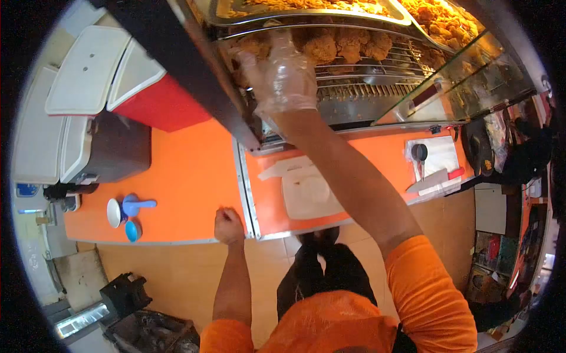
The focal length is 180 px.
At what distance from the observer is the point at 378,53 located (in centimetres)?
24.4

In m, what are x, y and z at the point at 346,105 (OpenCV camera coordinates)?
(0.155, -0.196, 0.444)

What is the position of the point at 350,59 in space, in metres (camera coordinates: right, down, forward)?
(0.109, -0.212, 0.260)

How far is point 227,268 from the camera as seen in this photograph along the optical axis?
16.40 inches

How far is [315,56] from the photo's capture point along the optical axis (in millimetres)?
228

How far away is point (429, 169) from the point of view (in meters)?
0.540

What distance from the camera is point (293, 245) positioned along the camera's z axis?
1.401 metres

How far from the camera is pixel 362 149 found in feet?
1.979

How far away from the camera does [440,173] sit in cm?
54.0

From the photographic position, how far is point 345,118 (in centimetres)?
43.3

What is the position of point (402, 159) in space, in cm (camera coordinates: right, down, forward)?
(41.6, -6.9, 56.9)

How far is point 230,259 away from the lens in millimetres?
442

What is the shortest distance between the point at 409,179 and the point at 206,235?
0.769m
